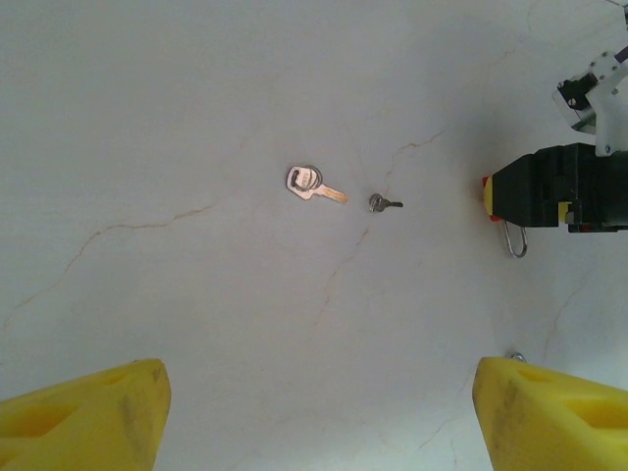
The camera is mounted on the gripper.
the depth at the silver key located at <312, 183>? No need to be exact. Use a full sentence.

The silver key located at <312, 183> lies at roughly 11 inches from the camera.

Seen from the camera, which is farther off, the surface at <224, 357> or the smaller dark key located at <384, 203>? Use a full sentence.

Seen from the camera, of the surface at <224, 357> and the smaller dark key located at <384, 203> the further one is the smaller dark key located at <384, 203>.

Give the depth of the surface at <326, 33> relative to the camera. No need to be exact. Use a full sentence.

From where the picture was taken, the surface at <326, 33> is about 12 inches away.

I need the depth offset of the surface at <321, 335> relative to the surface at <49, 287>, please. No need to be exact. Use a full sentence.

With the surface at <49, 287> set to zero depth, the surface at <321, 335> sits at 3 inches.

